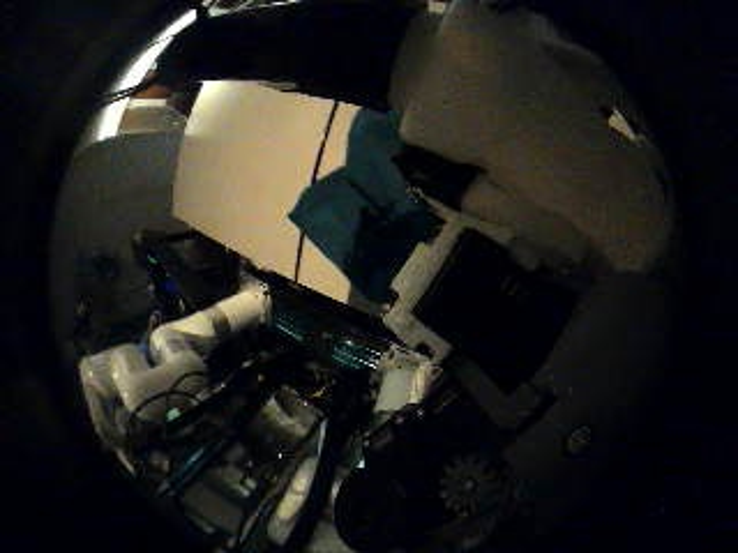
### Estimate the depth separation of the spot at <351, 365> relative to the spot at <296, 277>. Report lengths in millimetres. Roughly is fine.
79

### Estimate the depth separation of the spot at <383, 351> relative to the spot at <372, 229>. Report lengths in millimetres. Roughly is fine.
128

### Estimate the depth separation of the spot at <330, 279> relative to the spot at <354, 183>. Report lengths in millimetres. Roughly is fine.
79

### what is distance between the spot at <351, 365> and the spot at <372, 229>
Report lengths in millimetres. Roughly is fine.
355

